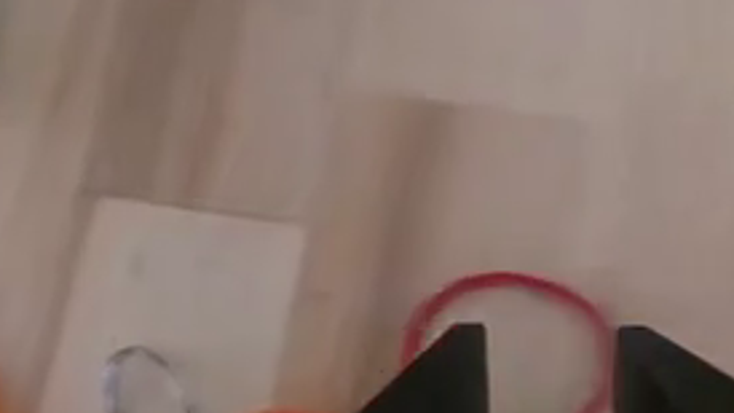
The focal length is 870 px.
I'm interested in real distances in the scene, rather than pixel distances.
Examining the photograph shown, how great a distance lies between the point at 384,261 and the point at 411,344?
0.049 feet

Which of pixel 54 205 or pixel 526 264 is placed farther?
pixel 54 205

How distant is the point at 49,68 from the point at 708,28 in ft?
0.402

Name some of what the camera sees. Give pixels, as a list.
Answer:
- red rubber band (510,309)

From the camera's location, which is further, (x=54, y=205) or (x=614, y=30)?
(x=54, y=205)

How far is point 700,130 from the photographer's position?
141 mm

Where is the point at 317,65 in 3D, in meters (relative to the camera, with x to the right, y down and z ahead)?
(-0.008, -0.026, 0.161)

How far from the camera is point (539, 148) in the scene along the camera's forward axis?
5.79 inches

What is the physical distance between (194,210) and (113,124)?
0.024 meters

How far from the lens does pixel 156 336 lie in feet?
0.518

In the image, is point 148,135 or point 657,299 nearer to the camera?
point 657,299

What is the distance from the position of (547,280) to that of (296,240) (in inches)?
1.75

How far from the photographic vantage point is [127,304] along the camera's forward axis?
6.32 inches

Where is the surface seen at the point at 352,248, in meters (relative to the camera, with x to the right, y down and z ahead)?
(-0.002, 0.007, 0.152)

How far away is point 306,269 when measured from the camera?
153 millimetres

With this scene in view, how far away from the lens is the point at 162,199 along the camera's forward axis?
0.163 meters

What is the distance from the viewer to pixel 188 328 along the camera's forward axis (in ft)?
0.514

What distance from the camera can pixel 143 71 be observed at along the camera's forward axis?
6.66 inches
